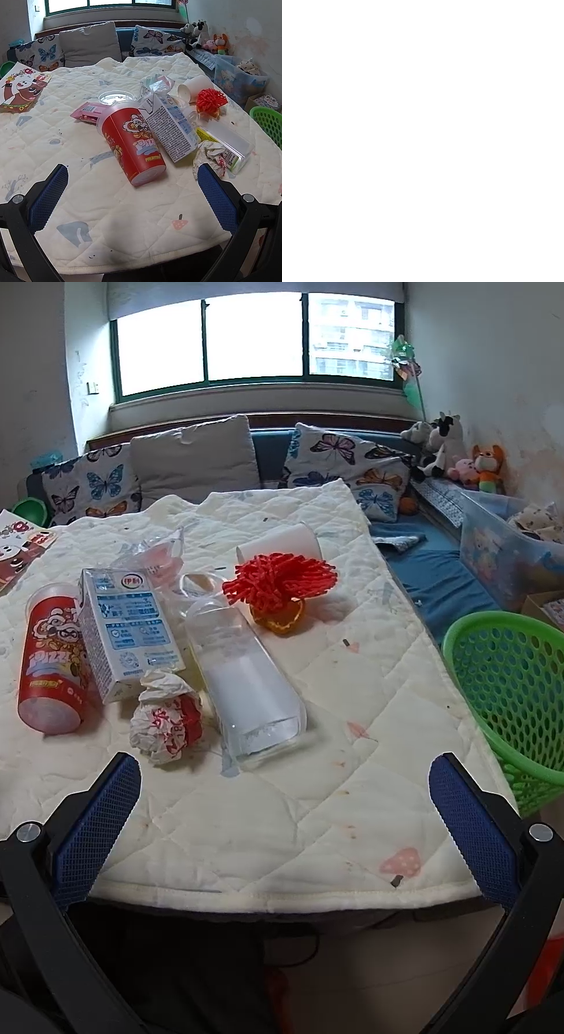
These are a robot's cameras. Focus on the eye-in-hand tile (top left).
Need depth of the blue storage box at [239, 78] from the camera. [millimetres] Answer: 916 mm
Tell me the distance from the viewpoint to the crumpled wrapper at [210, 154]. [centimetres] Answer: 21.3 cm
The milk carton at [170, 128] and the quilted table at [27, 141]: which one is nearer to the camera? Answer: the milk carton
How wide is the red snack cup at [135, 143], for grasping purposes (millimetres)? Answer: 66 mm
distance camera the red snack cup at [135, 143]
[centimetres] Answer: 21.7 cm
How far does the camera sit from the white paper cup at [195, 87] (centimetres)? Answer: 38.0 cm
